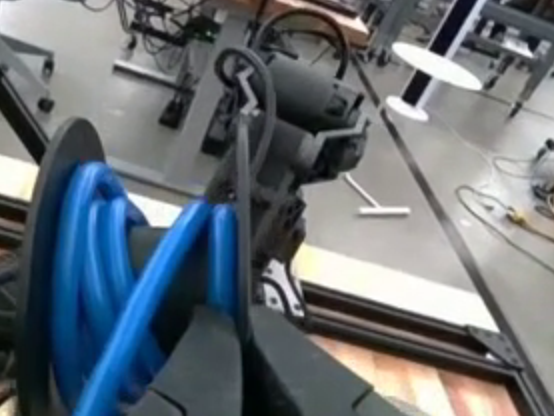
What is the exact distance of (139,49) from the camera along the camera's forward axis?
3388 mm

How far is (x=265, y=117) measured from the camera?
1.402 ft

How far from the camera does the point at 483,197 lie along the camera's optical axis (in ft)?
11.638

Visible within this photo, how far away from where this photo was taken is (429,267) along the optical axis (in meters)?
2.713

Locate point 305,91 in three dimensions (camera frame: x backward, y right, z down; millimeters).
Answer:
(-454, 17, -80)

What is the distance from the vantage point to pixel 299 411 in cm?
6.9

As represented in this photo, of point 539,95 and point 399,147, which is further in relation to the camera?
point 539,95

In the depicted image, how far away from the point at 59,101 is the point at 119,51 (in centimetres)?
78.6

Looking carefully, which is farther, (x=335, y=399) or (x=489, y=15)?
(x=489, y=15)

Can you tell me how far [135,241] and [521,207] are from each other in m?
3.745

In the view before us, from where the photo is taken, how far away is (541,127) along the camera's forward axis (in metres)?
4.990

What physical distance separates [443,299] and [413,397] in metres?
0.213

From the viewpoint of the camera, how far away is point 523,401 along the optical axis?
0.812m

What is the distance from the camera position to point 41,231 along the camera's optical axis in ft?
0.366

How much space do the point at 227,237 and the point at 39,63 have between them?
2922 millimetres

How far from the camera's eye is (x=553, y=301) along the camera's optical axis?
9.455 feet

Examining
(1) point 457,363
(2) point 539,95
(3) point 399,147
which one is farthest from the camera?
(2) point 539,95

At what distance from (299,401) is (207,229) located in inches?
1.92

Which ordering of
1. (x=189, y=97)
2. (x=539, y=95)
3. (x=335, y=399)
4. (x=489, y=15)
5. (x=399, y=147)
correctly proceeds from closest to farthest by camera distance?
(x=335, y=399) < (x=189, y=97) < (x=399, y=147) < (x=489, y=15) < (x=539, y=95)

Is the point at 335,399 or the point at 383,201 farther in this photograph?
the point at 383,201

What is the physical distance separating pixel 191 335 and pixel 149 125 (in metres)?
2.744

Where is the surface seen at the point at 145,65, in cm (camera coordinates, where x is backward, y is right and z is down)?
(-324.3, -67.9, -72.9)

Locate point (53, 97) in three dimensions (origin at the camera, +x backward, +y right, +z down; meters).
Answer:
(-2.621, -0.946, -0.470)
